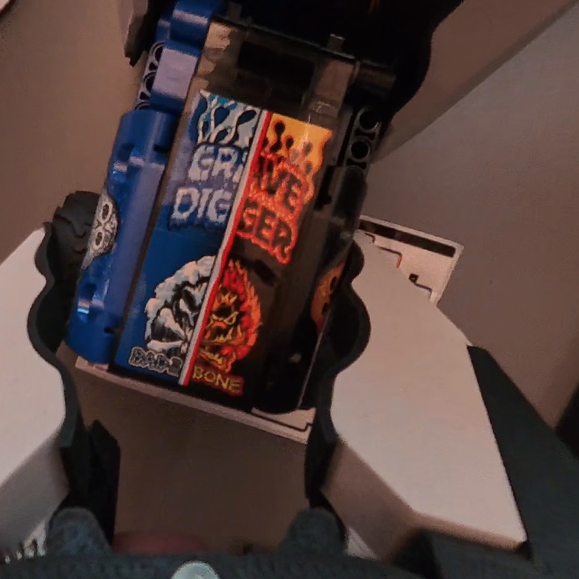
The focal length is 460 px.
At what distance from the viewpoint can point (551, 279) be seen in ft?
0.752

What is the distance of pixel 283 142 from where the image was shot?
0.102m

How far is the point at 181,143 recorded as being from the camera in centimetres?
9.8

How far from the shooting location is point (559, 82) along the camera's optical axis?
0.218m

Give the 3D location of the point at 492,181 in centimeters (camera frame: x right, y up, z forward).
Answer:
(8.3, 4.8, 21.9)

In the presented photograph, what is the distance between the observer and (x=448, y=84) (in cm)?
11.5

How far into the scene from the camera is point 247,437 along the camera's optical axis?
0.704ft

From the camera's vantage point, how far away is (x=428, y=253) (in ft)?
0.713

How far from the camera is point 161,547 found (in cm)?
21.3

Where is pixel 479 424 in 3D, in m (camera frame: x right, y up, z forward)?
(0.028, -0.021, 0.080)

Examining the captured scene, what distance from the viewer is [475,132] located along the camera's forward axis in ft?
0.706
